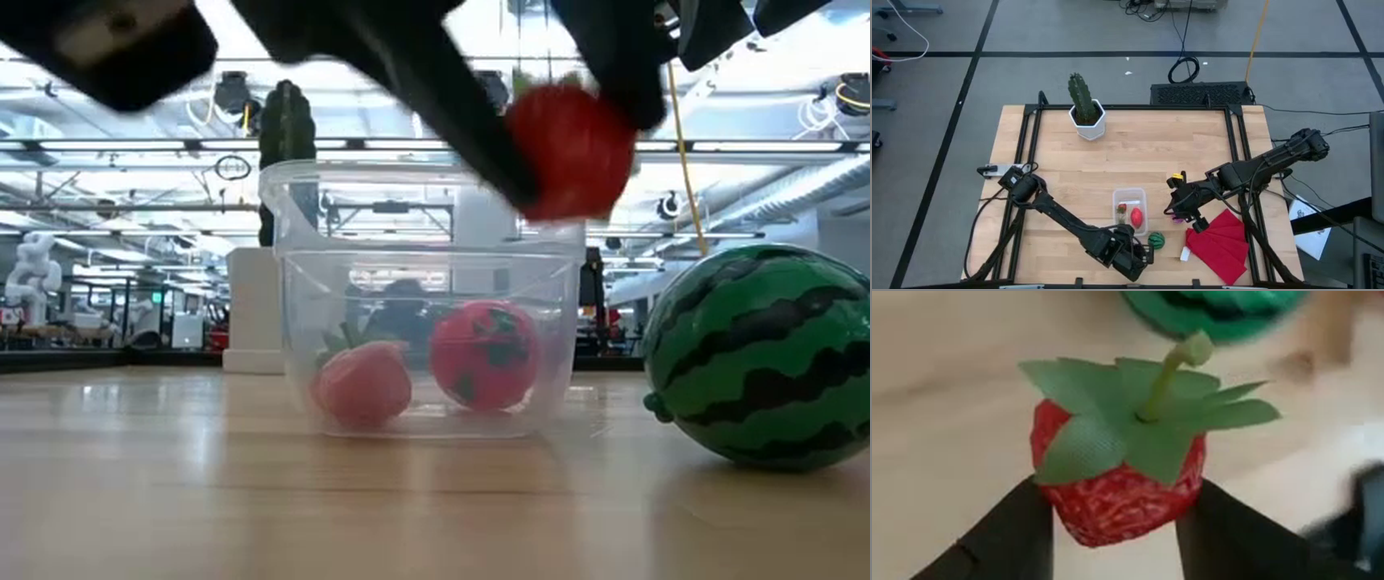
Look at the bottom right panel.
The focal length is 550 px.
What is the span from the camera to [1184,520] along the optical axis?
10.4cm

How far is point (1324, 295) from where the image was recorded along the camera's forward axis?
0.235 meters

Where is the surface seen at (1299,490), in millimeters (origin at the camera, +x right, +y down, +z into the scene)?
(79, 25, 264)

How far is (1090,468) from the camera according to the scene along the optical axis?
0.083 meters

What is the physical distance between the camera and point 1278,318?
5.68 inches

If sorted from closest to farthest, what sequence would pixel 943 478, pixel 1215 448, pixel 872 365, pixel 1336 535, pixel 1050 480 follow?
pixel 1050 480, pixel 872 365, pixel 943 478, pixel 1215 448, pixel 1336 535

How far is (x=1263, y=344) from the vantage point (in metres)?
0.221

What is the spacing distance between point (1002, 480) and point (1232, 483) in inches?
4.17

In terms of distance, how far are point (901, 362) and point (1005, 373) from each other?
0.031 metres

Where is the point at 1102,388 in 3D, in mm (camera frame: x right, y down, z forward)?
(-5, -8, 91)

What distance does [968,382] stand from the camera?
15.3cm

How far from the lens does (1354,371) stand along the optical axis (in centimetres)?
26.3

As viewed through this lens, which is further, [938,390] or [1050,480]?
[938,390]

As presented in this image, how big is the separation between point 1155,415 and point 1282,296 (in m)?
0.066

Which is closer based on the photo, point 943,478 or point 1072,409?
point 1072,409

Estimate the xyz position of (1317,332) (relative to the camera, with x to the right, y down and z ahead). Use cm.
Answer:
(8.0, -4.4, 23.9)

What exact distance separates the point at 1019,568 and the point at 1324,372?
21.3cm

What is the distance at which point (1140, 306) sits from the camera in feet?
0.468

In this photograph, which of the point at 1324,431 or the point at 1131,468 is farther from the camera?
the point at 1324,431

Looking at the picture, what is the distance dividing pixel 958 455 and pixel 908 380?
1.08 inches

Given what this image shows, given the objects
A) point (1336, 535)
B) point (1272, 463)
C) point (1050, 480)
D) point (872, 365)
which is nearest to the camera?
point (1050, 480)

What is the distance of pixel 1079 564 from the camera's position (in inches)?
7.80
